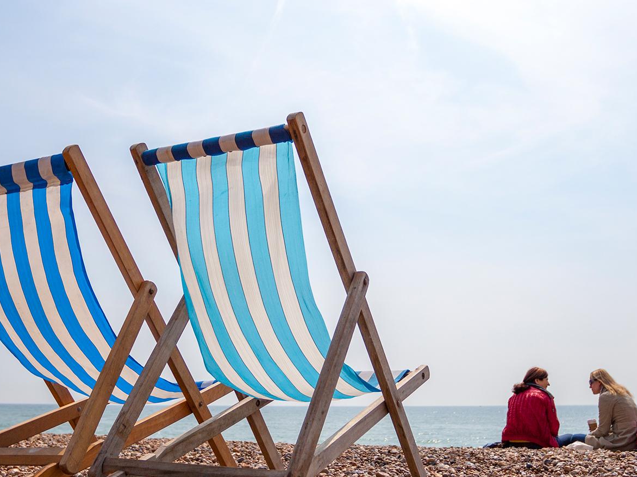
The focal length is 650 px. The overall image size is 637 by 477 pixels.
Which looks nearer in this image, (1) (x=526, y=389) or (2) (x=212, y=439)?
(2) (x=212, y=439)

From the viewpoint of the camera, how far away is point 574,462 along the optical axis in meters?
4.71

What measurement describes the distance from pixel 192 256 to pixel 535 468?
2894 millimetres

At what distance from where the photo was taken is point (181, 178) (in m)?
3.34

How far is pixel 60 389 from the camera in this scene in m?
4.28

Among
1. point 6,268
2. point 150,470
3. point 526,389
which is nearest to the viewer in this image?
point 150,470

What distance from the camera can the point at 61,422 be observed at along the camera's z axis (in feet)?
12.6

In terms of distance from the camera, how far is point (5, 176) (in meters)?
3.63

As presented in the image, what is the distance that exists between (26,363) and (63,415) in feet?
1.17

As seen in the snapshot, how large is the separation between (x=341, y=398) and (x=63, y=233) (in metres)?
1.73

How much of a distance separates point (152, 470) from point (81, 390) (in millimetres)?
959

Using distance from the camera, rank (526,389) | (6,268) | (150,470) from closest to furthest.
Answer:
(150,470) < (6,268) < (526,389)

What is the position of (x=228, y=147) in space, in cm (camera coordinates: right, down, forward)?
(-43, -44, 318)

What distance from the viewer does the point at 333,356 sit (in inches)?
120

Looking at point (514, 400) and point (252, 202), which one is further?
point (514, 400)

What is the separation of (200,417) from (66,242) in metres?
1.27

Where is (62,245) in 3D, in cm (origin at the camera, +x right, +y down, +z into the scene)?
(-136, 3, 367)

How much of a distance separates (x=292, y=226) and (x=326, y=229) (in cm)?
16

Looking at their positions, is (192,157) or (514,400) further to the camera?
(514,400)

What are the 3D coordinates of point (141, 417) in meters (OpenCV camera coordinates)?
(-1.14, 1.17, 4.48)

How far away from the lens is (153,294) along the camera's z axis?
11.8 ft

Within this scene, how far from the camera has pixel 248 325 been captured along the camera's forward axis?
3316 mm

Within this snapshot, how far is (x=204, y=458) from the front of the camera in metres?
6.09
